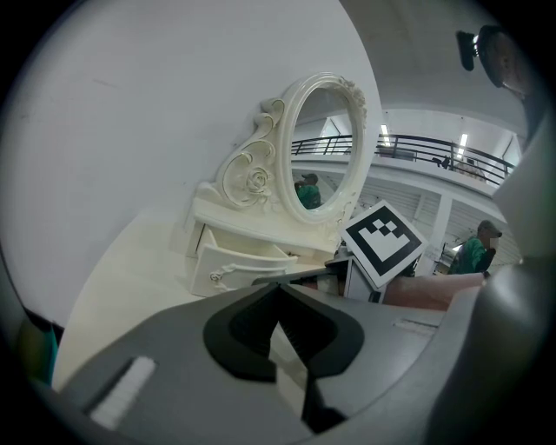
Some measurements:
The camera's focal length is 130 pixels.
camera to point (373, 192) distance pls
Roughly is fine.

347 cm

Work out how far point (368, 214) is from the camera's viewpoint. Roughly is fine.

11 cm

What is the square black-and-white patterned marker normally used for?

Helping cameras track position

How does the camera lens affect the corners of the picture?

The corners are blacked out by the rounded edge of a wide-angle, fisheye-style view.

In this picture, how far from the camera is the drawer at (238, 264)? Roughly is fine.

16 cm

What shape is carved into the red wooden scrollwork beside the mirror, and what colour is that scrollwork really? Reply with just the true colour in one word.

Cream

